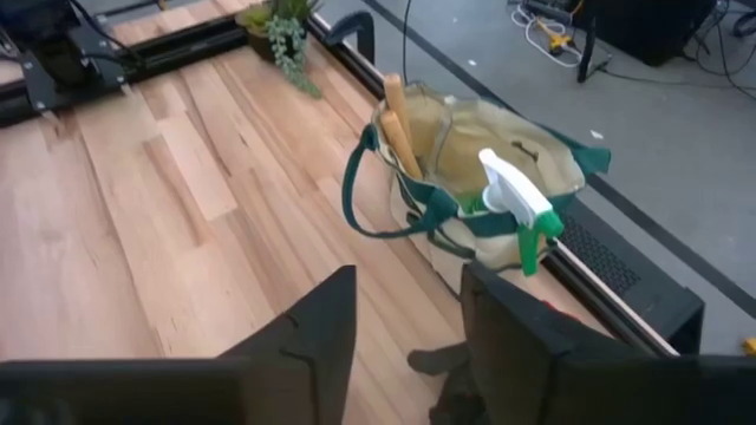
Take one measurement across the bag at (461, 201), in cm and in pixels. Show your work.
True span ≈ 17.1 cm
Endpoints: (435, 268), (500, 108)
Apparent span = √((500 - 435)² + (268 - 108)²) = 173 px
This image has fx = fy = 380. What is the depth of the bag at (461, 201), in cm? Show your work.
Distance from the camera = focal length · true span / apparent span = 380 · 17.1 / 173 = 37.6 cm
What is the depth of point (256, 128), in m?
0.542
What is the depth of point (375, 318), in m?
0.394
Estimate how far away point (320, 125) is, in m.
0.547
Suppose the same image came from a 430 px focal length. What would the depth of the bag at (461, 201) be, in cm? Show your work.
Distance from the camera = focal length · true span / apparent span = 430 · 17.1 / 173 = 42.5 cm
